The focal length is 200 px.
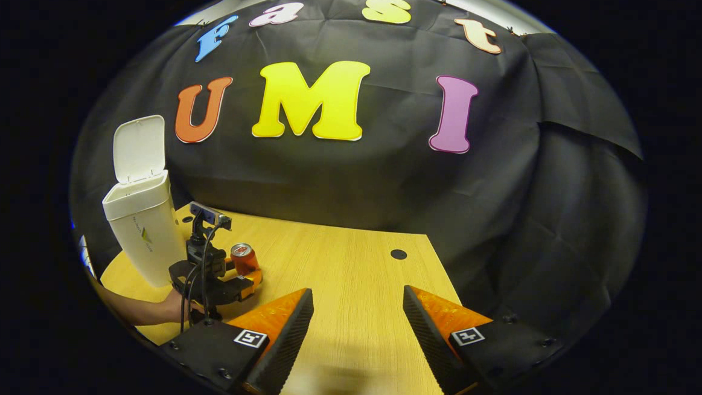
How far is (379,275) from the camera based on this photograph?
0.481 metres

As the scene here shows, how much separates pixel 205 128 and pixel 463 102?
899 mm

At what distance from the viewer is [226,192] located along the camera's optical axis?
627 millimetres

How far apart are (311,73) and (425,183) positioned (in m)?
0.544

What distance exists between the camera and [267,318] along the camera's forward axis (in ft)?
0.295

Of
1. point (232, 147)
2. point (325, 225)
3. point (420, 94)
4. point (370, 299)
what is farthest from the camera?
point (325, 225)

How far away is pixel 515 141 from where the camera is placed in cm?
49.2

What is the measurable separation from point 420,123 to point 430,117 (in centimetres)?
4.1

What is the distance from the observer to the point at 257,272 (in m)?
0.381

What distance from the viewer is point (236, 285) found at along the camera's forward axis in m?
0.265

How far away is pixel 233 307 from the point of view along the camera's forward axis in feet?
1.000

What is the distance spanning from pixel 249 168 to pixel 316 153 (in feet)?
0.806

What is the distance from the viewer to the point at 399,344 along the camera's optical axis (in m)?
0.266

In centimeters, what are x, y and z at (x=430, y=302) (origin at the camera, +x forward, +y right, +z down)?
(10.7, 5.5, 8.2)

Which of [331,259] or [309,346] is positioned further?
[331,259]

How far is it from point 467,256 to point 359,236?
1.637 ft

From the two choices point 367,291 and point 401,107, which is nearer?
point 367,291

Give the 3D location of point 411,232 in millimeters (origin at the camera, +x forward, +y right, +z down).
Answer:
(692, 230, 148)

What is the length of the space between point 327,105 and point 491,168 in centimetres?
59.8

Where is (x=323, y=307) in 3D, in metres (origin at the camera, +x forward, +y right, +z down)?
(0.361, -0.064, 0.276)

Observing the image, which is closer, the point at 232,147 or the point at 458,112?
the point at 458,112

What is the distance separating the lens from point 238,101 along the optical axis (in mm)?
492

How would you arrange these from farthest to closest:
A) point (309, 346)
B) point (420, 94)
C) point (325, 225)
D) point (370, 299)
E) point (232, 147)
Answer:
point (325, 225), point (232, 147), point (420, 94), point (370, 299), point (309, 346)
